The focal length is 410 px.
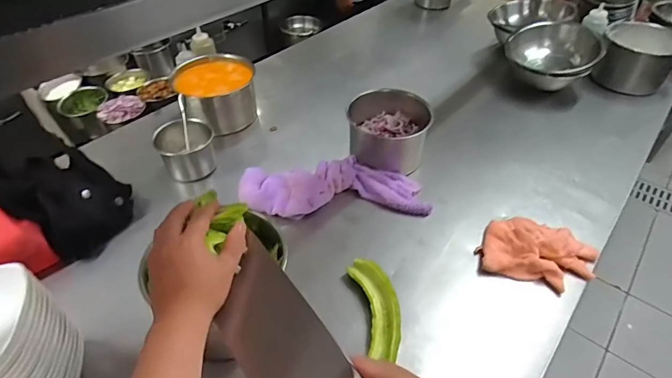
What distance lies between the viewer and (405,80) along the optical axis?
1.312 meters

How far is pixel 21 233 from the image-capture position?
0.643 meters

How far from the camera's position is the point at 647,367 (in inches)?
52.73

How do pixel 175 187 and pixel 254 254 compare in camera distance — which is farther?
pixel 175 187

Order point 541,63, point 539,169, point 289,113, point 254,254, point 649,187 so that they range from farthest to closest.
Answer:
point 649,187, point 289,113, point 541,63, point 539,169, point 254,254

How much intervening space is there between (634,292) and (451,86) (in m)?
1.119

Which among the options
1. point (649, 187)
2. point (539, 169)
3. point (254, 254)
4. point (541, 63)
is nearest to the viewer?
point (254, 254)

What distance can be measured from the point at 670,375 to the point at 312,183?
140.4 centimetres

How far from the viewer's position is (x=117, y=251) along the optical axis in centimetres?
75.4

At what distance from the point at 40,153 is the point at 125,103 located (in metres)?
0.748

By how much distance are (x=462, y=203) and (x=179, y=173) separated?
586 mm

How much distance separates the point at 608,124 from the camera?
3.173 ft

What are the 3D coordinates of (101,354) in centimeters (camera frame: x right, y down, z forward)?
(-35.7, 25.2, 61.8)

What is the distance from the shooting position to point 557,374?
4.525ft

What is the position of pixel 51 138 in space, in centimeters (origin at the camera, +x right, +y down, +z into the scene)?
(-109.2, -19.2, 155.4)

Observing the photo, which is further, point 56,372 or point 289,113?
point 289,113

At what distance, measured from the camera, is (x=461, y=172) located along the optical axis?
82.8 centimetres

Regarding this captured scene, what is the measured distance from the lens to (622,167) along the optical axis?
902 mm

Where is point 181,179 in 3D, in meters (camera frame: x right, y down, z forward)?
(-0.330, -0.020, 0.865)

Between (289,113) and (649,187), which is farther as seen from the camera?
(649,187)

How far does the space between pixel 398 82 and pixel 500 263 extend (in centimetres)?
80.3

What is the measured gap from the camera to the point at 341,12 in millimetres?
2172

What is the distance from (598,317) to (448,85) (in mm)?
1015
